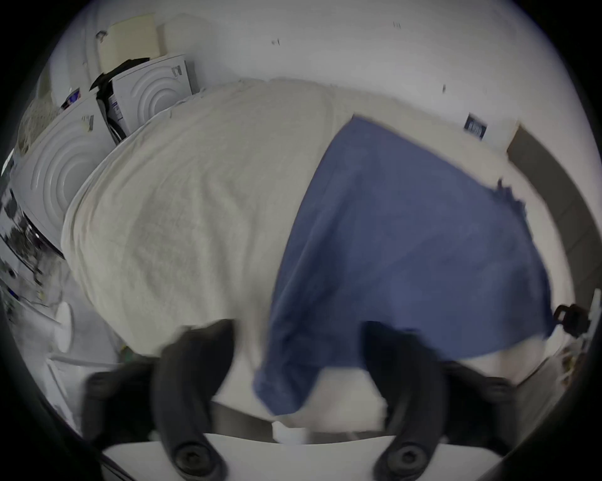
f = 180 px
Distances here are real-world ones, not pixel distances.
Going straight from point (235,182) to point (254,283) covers 5.9 inches.
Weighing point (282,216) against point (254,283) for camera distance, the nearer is point (254,283).
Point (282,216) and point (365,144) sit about 8.5 inches from each other.
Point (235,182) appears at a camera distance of 9.1 inches.
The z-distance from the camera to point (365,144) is 11.0 inches.
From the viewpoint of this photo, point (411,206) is 8.5 inches away.
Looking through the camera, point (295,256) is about 6.8 inches away.
